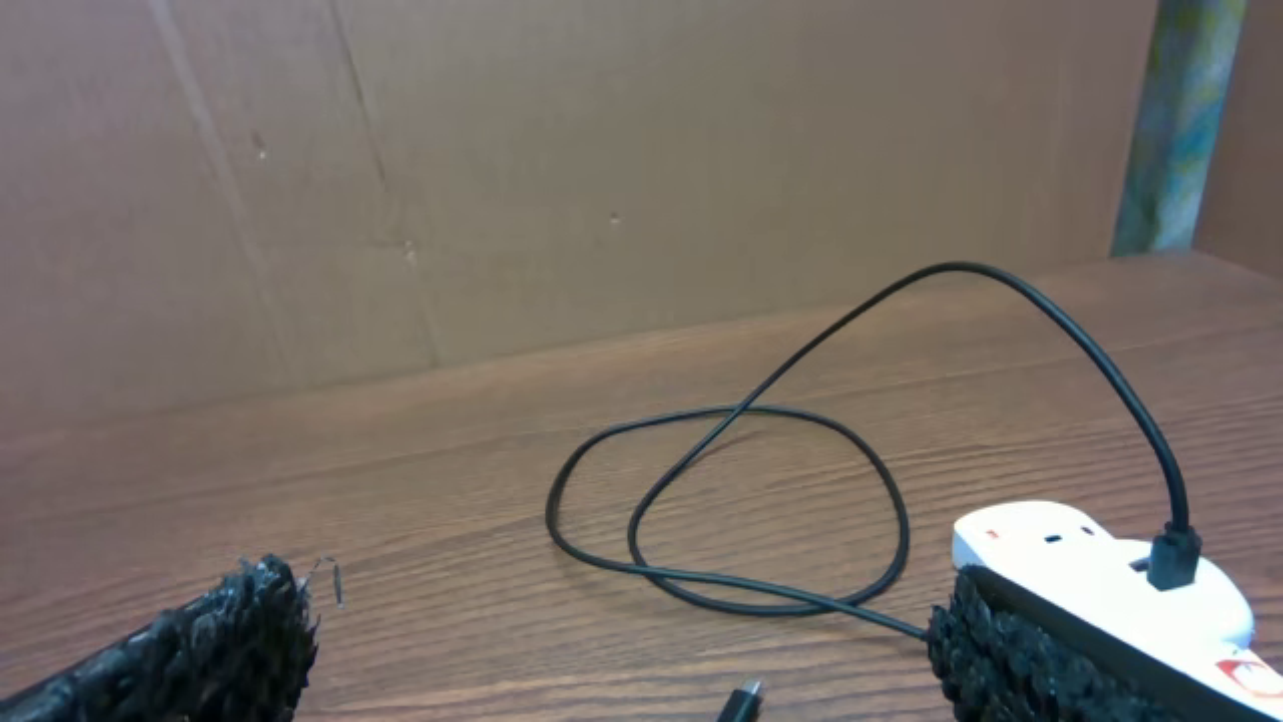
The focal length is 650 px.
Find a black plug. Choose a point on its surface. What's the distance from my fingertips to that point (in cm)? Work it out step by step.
Where the fingertips would meet: pixel (634, 596), depth ≈ 9.5 cm
Black plug: pixel (1177, 544), depth ≈ 14.9 cm
Ahead = object depth - fingertip depth = 14.9 - 9.5 = 5.4 cm
Right of the fingertips ≈ 12.5 cm
Down from the fingertips ≈ 0.8 cm
Straight-line distance = √(ahead² + right² + down²) = √(5.4² + 12.5² + 0.8²) = 13.6 cm
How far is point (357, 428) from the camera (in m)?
0.55
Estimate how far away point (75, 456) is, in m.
0.59
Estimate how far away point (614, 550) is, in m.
0.36
